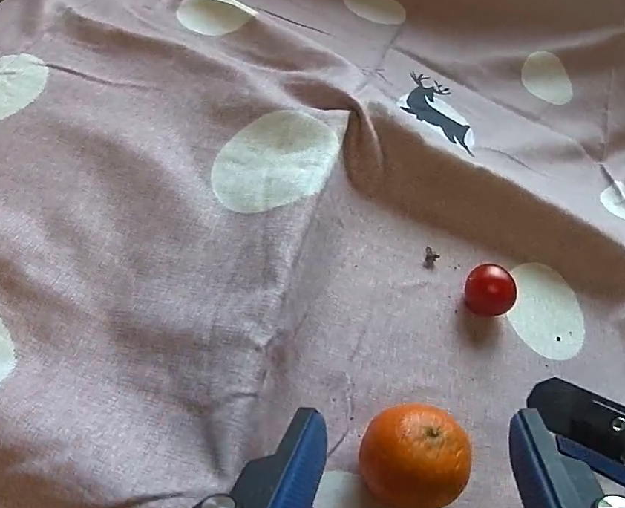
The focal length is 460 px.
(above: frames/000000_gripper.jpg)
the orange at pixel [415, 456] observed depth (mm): 136
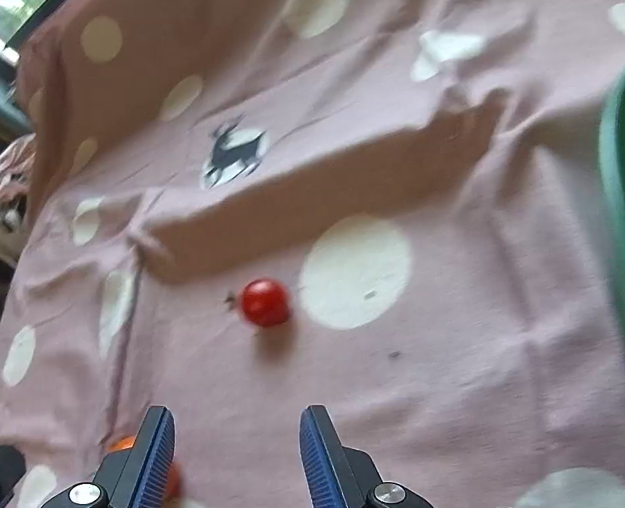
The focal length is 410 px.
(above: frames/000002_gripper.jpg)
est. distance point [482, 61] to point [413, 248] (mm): 141
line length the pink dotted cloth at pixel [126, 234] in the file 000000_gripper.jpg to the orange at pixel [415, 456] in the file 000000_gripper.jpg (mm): 155
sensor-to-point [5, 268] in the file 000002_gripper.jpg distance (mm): 1118
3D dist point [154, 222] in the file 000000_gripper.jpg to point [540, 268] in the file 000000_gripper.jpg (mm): 232
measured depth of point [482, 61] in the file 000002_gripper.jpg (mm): 237
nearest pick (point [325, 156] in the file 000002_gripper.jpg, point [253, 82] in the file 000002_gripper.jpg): point [325, 156] in the file 000002_gripper.jpg
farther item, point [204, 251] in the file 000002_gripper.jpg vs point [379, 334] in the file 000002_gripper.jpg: point [204, 251] in the file 000002_gripper.jpg
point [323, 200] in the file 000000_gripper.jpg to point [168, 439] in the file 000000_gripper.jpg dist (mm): 129
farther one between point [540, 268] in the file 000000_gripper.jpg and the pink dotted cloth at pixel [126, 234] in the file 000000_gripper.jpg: point [540, 268] in the file 000000_gripper.jpg
